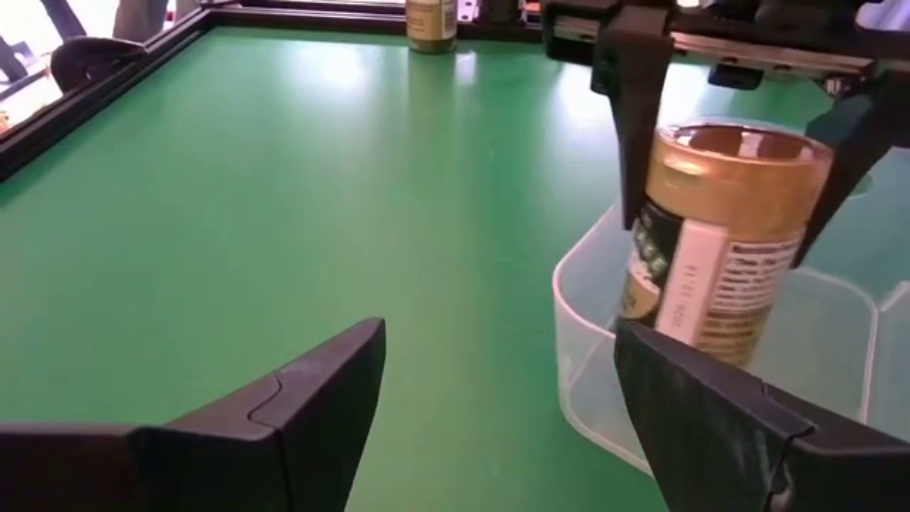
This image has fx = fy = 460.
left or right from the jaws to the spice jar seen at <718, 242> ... Right
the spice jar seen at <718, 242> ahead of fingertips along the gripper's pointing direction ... 0.061 meters
